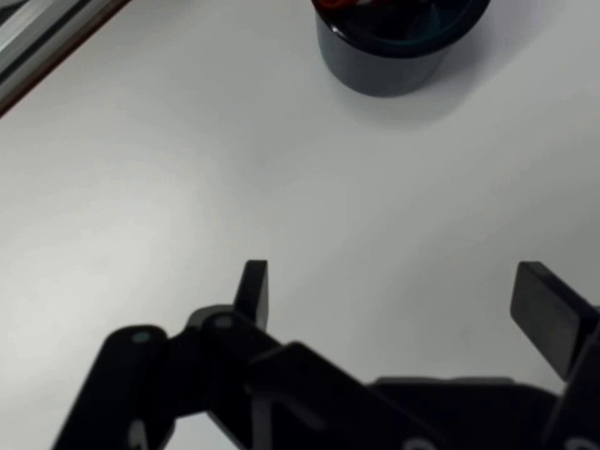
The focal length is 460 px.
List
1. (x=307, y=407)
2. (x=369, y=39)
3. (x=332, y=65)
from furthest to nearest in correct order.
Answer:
(x=332, y=65)
(x=369, y=39)
(x=307, y=407)

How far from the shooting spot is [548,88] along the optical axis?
12.88 inches

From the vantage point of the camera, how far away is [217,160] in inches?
13.45

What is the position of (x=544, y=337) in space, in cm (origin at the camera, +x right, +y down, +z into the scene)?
(7.4, 3.4, 13.9)

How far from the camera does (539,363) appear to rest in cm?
32.5

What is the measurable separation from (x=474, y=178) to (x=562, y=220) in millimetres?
68

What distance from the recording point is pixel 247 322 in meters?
0.12

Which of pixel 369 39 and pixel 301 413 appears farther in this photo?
pixel 369 39

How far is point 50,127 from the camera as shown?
0.35 metres

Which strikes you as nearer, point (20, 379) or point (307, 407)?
point (307, 407)

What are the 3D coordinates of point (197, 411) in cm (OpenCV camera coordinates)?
(-2.6, 4.7, 11.7)

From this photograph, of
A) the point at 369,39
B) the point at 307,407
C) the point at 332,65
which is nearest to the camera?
the point at 307,407

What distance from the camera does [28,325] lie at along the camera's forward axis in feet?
1.14

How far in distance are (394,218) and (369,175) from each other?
0.04 m

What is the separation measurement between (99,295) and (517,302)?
29.4cm

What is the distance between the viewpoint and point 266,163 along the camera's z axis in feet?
1.11

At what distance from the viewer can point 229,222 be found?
0.34 meters

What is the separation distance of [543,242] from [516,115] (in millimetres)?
93

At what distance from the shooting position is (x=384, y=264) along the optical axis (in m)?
0.33

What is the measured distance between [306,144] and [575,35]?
0.21m

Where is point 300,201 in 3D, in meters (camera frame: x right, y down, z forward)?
(0.001, -0.017, 0.337)

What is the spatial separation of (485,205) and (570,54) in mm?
123

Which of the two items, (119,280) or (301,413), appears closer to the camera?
(301,413)
